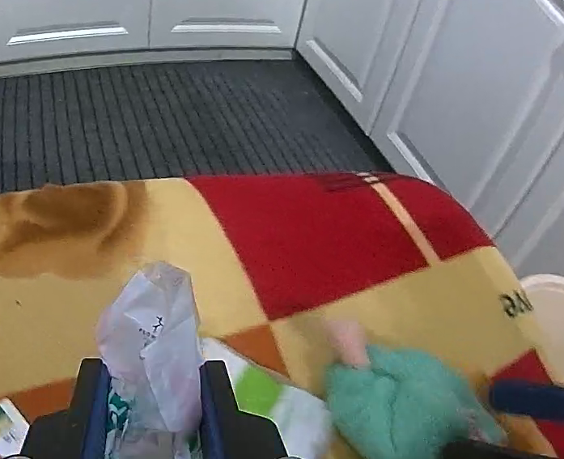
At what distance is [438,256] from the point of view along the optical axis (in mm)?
334

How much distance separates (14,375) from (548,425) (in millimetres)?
311

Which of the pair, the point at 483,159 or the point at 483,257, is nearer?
the point at 483,257

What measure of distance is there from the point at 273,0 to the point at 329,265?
1276mm

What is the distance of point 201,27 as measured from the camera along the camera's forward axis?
4.416 feet

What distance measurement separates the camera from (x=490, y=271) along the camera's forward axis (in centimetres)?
34.2

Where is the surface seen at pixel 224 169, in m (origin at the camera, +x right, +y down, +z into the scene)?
(-0.130, -0.137, 1.135)

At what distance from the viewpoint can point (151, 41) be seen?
131.4 cm

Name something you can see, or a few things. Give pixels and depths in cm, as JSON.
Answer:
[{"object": "crinkly white plastic bag", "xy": [153, 352], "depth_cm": 12.0}, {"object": "dark ribbed mat", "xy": [76, 133], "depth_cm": 109.9}]

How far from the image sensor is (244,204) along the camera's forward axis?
0.320 m

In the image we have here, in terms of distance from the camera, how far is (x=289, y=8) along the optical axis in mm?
1413

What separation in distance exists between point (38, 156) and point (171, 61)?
55.6 cm

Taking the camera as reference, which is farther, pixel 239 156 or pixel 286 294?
pixel 239 156

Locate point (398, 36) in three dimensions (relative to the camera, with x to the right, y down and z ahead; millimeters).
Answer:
(292, -443, 1091)

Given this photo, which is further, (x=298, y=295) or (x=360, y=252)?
(x=360, y=252)

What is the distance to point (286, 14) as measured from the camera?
4.679 ft

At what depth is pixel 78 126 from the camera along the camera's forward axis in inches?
43.88

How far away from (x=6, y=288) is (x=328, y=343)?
0.176 m
